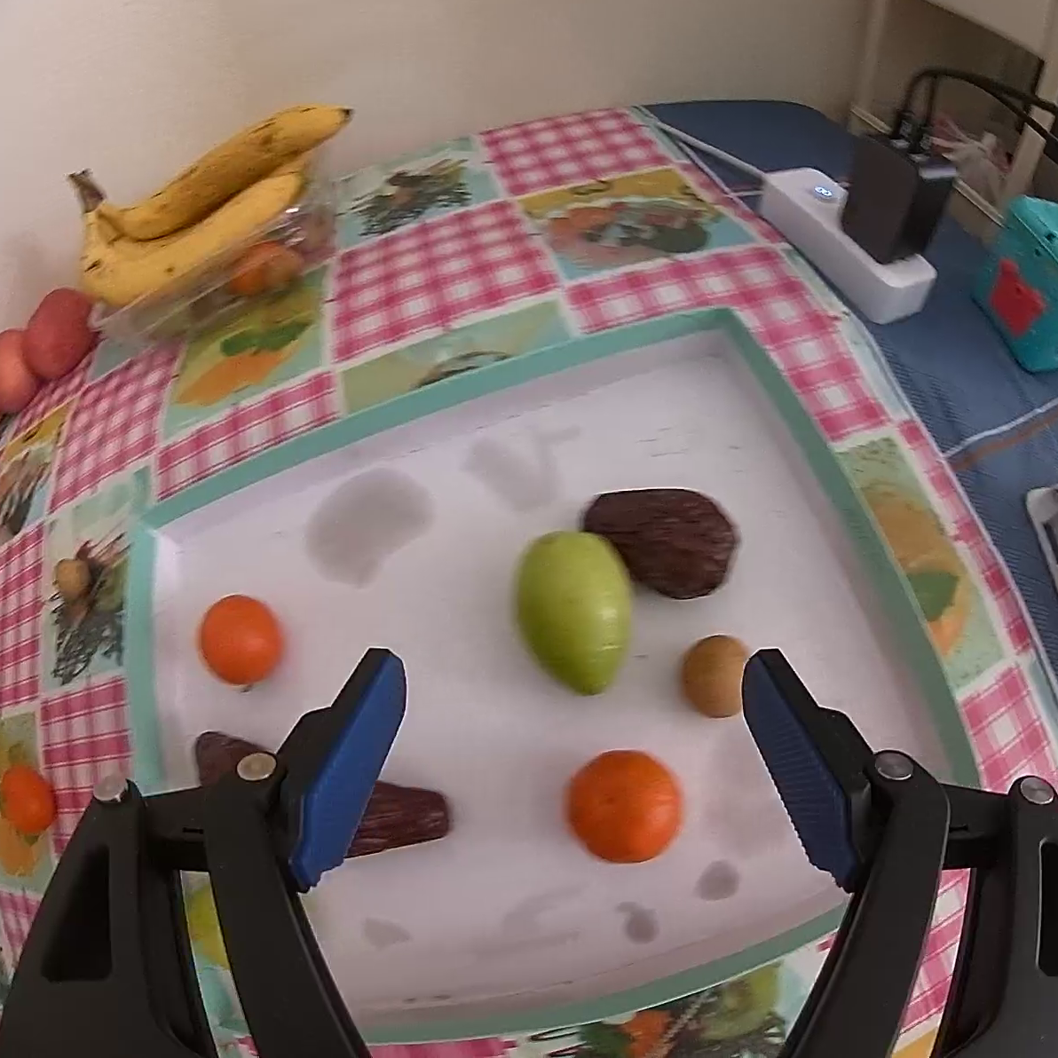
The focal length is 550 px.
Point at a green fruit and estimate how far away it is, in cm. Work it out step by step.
Location: (574, 587)
Edges: (573, 532), (573, 689)
Span in pixels = 689 - 532 = 157 px
Actual span: about 4.9 cm
Distance = focal length * actual span / span in pixels = 550 * 4.9 / 157 = 17.2 cm
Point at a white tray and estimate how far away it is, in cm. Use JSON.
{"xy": [501, 927], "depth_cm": 14.5}
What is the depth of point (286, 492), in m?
0.222
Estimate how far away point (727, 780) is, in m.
0.162
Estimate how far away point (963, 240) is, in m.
0.286
